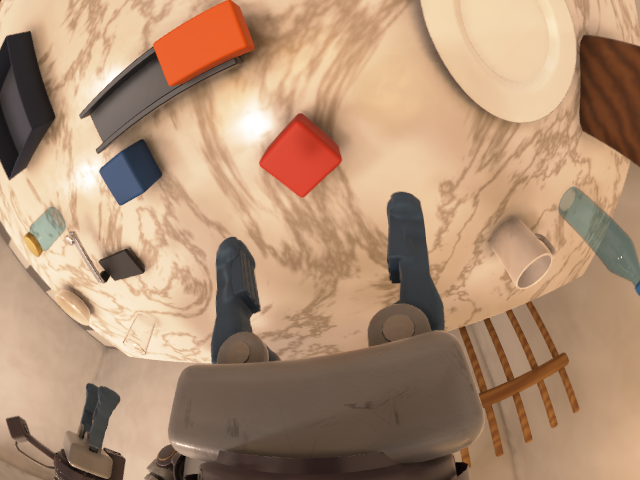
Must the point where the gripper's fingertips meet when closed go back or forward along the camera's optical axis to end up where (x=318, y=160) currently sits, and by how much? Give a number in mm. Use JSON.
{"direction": "forward", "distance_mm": 96}

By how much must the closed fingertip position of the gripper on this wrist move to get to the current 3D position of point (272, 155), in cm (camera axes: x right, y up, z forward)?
(-4.2, 7.4, 9.1)

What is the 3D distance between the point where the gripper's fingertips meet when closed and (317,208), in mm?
191

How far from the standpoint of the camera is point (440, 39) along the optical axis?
161 millimetres

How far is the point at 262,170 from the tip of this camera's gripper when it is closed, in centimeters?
18.3

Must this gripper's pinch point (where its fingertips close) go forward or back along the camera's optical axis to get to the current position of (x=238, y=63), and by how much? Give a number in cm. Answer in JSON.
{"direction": "forward", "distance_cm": 4.8}

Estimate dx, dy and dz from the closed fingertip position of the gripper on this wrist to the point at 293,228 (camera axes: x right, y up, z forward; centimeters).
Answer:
(-3.4, 1.1, 20.7)

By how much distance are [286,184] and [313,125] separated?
0.067m

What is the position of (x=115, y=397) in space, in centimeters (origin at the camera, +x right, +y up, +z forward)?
(-20.1, -15.5, 14.0)

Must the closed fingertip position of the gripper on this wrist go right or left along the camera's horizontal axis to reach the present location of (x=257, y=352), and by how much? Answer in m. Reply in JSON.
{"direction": "left", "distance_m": 0.017}

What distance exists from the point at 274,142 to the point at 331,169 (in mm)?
61

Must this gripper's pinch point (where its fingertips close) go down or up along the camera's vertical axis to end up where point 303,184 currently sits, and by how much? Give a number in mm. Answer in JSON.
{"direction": "up", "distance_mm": 50}

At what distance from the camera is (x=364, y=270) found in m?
0.386

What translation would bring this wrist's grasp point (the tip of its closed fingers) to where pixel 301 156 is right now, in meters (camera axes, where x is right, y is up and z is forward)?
(-0.015, 0.073, 0.093)

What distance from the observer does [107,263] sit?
35.4cm

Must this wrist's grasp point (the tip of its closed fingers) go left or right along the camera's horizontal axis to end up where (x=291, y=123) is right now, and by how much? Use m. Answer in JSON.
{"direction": "left", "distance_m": 0.024}

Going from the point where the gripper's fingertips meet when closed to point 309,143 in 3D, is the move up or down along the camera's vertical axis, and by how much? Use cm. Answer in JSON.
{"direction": "up", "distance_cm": 8.3}

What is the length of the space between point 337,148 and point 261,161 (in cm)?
7.8

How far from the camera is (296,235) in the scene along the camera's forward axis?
13.32 inches

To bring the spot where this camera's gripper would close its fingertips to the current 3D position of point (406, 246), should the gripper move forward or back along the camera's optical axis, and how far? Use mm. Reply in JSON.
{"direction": "back", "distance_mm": 38}
